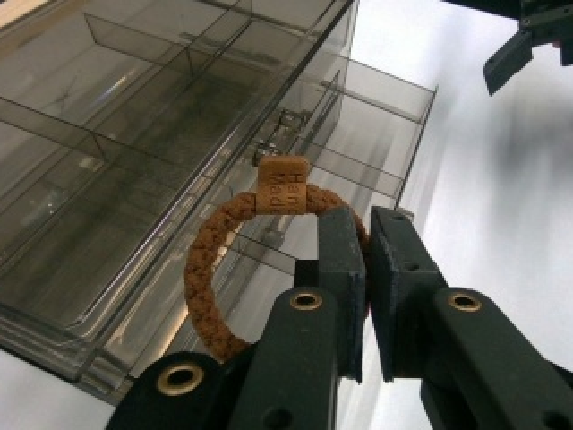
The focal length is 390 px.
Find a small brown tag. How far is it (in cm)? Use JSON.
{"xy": [282, 171], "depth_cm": 10.2}
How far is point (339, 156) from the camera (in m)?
0.29
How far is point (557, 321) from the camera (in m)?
0.24
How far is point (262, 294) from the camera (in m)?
0.23
